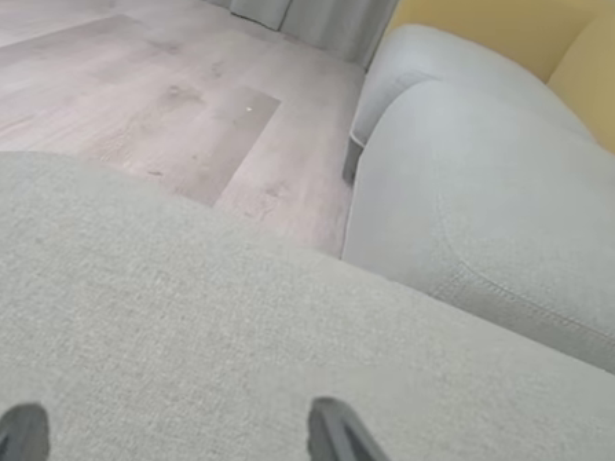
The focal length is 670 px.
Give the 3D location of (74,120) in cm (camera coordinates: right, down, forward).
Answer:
(-55.3, -26.8, 160.7)

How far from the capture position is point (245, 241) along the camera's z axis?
1.556 ft

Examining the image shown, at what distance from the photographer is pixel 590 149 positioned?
1575mm

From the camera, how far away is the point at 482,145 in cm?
118.0

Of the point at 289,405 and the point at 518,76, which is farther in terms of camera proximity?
the point at 518,76

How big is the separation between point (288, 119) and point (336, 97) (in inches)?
25.43

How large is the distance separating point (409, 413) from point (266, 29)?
3587mm

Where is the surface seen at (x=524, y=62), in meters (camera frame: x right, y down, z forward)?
(0.805, -0.620, 2.915)

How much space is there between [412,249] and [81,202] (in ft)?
1.574

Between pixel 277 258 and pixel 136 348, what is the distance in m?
0.176

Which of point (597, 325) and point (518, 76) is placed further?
point (518, 76)

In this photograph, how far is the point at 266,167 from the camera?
1865mm

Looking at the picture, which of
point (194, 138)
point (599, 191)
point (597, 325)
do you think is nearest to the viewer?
point (597, 325)

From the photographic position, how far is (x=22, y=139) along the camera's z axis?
1393 mm

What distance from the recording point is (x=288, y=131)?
2.259 metres

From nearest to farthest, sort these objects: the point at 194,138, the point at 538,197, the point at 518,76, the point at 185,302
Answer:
the point at 185,302
the point at 538,197
the point at 194,138
the point at 518,76

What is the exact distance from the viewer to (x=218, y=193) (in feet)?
5.167

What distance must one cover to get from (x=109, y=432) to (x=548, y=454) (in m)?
0.233

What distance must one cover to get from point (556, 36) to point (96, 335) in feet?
9.395

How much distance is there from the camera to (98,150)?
1.499m

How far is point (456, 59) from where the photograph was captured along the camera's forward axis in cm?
220.5

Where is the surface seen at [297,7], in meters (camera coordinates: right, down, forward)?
(-0.075, -1.161, 3.881)
